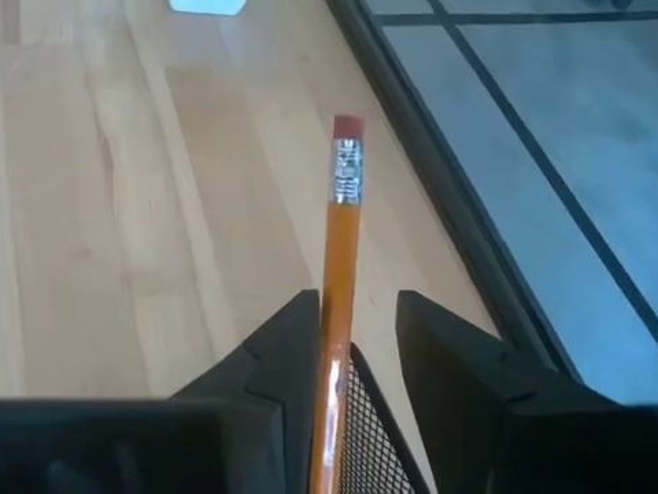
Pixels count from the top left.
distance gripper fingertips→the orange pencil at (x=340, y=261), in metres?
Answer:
0.017 metres
